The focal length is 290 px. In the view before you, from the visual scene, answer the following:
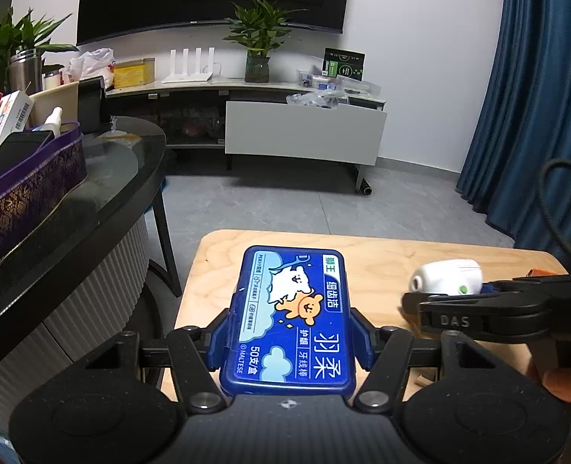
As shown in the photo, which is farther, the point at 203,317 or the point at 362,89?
the point at 362,89

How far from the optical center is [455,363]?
2.64 inches

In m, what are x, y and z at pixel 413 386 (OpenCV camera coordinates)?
(0.100, 0.119, 0.183)

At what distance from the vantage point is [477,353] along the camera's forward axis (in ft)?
0.23

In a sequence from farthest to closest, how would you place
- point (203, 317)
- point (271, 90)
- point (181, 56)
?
point (181, 56) > point (271, 90) > point (203, 317)

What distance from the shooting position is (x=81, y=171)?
26.9 centimetres

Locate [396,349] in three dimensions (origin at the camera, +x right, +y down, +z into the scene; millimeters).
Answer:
(37, 38, 83)

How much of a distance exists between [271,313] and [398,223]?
1.12m

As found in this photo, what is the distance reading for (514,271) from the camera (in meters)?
0.32

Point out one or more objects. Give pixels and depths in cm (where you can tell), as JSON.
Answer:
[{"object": "wooden table", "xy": [368, 252], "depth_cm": 32.3}, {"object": "dark glass side table", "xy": [100, 187]}, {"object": "purple box", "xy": [31, 187]}, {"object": "blue floss-pick box", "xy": [292, 313], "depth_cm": 12.8}]

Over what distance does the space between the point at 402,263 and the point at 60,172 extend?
1.297ft

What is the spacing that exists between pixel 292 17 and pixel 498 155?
1.24 meters

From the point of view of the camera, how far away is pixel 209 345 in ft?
0.33

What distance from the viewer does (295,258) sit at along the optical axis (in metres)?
0.16

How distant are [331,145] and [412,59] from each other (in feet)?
2.58

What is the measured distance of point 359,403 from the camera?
5.7cm

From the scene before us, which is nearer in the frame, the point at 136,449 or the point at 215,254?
the point at 136,449

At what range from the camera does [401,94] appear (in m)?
1.35
